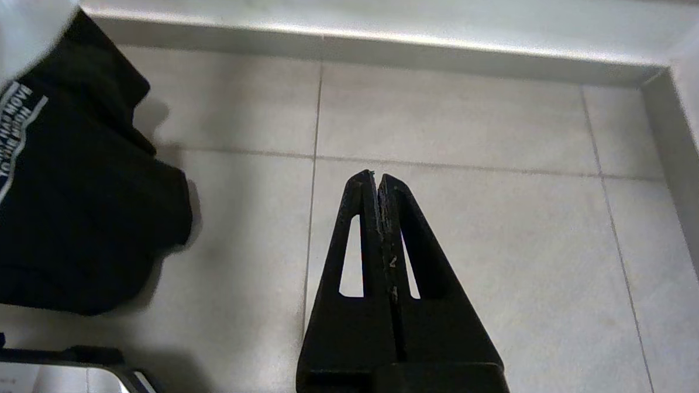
(1) Give me the depth of the spot at (688,147). (in inches) Round it. Leave out the unit.
Solution: 29
(2) what depth is the spot at (150,108) at
(in inches) Round it. Leave out the unit.
Solution: 30
(3) Estimate the camera's range to the spot at (195,259). (in inches) Round it. Leave out the unit.
Solution: 26
